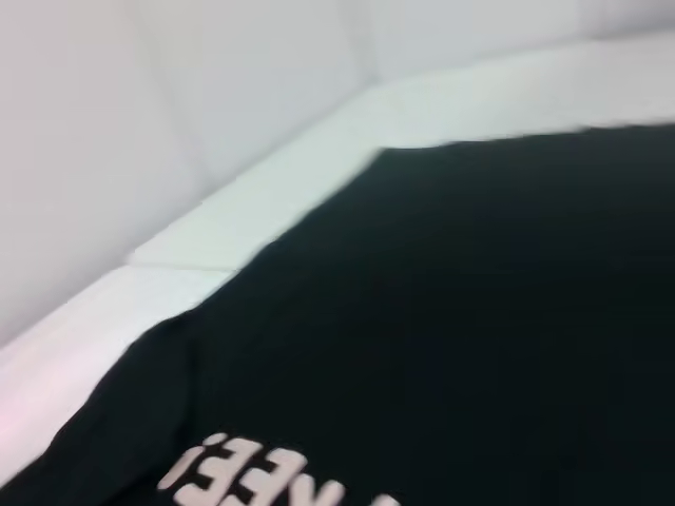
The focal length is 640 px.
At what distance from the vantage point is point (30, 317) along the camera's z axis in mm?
823

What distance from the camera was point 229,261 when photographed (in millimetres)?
695

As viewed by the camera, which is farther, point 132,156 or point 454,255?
point 132,156

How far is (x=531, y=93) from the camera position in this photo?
2.662 feet

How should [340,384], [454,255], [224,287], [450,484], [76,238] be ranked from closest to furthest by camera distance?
[450,484] → [340,384] → [454,255] → [224,287] → [76,238]

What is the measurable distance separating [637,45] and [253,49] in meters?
0.547

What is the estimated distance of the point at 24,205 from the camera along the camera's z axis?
0.804 metres

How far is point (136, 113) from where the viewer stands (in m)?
0.885

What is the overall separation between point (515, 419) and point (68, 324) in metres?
0.556

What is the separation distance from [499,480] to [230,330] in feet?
0.983

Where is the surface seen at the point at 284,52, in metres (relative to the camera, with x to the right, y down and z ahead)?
(-0.097, -0.328, 1.041)

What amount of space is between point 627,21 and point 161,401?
0.791 meters

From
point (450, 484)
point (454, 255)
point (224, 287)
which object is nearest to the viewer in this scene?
point (450, 484)

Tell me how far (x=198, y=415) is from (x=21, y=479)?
0.148 m

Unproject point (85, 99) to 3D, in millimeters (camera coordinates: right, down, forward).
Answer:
(-334, -201, 835)

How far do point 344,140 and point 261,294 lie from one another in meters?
0.412

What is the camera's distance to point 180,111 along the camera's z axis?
0.931 m

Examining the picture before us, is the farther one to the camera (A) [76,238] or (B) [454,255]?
(A) [76,238]

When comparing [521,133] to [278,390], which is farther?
[521,133]

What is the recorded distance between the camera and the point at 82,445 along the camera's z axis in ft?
1.604

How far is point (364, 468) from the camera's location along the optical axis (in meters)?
0.356

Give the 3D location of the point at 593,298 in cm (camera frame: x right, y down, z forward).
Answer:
(15.6, 2.8, 40.3)

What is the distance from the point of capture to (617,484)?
0.936ft
